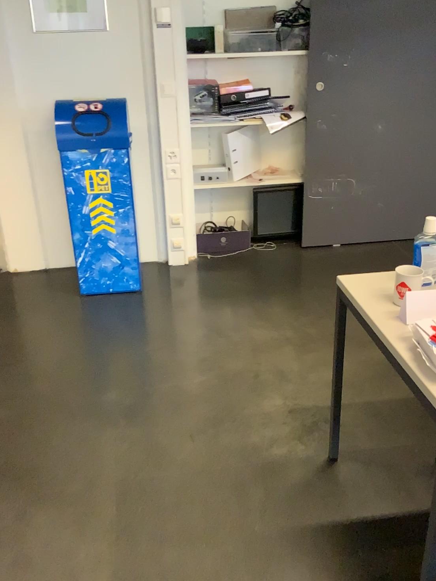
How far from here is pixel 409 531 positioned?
200 cm

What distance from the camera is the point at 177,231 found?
4.23m

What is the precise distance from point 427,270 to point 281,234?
2723mm

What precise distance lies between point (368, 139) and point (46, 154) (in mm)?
2045

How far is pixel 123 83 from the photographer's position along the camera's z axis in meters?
3.78

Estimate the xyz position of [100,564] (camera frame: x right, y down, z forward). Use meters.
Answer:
(-0.36, 0.84, 1.93)

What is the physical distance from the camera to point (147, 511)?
6.99ft

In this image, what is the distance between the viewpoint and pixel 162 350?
10.3 feet

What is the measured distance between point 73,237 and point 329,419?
2049 millimetres

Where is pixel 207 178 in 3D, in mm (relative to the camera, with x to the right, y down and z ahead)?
(-73, -772, 4364)

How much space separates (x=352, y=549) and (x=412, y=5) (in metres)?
3.26

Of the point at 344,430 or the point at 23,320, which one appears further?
the point at 23,320

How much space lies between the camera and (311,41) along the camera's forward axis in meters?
3.84

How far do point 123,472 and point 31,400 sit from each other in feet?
2.16

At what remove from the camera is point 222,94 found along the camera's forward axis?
4072mm

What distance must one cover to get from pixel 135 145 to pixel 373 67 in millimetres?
1562

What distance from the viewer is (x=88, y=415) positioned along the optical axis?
2.64 m

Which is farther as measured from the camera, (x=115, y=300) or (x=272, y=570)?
(x=115, y=300)

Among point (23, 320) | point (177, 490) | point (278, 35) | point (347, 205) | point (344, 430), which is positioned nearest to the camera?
point (177, 490)

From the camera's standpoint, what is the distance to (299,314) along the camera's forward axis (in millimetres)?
3442

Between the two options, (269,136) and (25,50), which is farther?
(269,136)

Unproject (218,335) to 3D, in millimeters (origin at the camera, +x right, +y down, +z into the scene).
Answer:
(6, 233, 3263)

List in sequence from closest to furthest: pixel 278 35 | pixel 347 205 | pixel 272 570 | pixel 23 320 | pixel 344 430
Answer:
1. pixel 272 570
2. pixel 344 430
3. pixel 23 320
4. pixel 278 35
5. pixel 347 205
